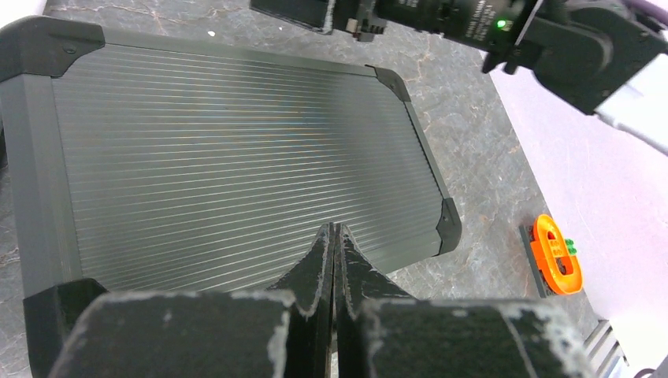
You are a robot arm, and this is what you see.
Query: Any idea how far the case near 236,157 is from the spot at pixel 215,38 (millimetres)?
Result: 213 millimetres.
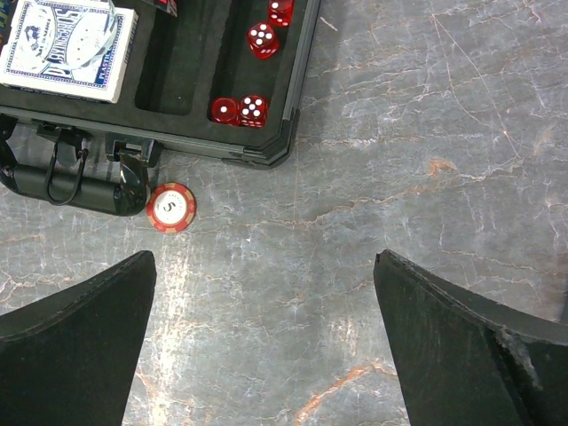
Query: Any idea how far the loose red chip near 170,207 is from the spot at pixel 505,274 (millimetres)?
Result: 252 millimetres.
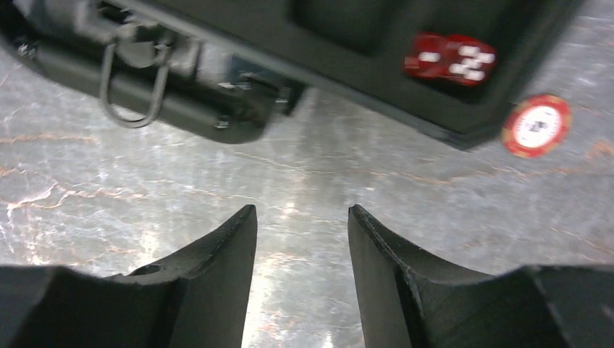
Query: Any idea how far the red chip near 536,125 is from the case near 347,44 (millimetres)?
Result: 145 millimetres.
